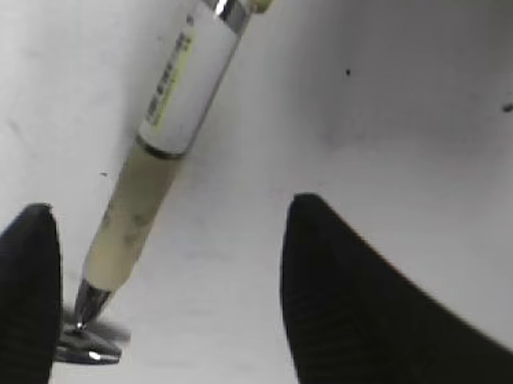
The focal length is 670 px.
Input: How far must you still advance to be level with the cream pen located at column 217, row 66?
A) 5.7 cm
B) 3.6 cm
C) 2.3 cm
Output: B
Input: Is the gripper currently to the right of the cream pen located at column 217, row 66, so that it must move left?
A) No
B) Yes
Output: A
